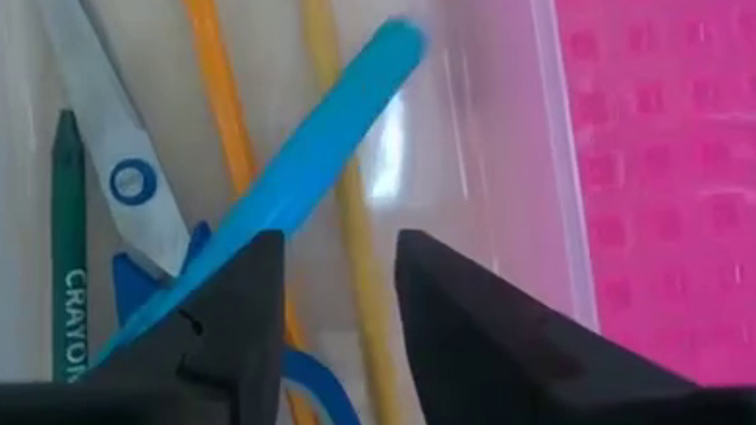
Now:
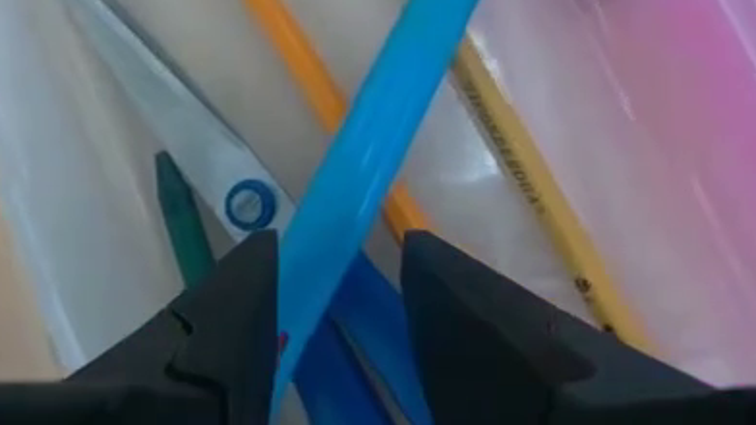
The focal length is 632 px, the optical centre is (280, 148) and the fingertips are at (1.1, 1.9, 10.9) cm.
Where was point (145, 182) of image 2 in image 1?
[44, 128]
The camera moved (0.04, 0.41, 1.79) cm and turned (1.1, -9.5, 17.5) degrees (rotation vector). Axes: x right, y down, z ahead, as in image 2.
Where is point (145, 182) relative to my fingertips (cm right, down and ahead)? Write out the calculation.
Match in image 1: (44, 128)
Lens distortion: small
With the camera's turn undone = (44, 128) rotated by (-1.1, 9.5, -17.5) degrees = (162, 194)
Shift in x = 162 - 145 = 17 px
Pixels from centre = 162 - 280 = -118 px
Depth = (focal length * move right - pixels from centre * move ahead) / shift = (632 * 0.04 - (-118) * 1.79) / 17 = (25.28 - (-211.22)) / 17 = 236.5 / 17 = 13.9 cm
Right of the camera = (x - centre x) * depth / focal length = (145 - 280) * 13.9 / 632 = -3.0 cm
Down from the camera = (y - centre y) * depth / focal length = (182 - 148) * 13.9 / 632 = 0.7 cm
From the fingertips = (right, down, depth) - fingertips = (-3.0, 0.7, 13.9) - (1.1, 1.9, 10.9) = (-4.1, -1.2, 3.0) cm
Between the fingers? no
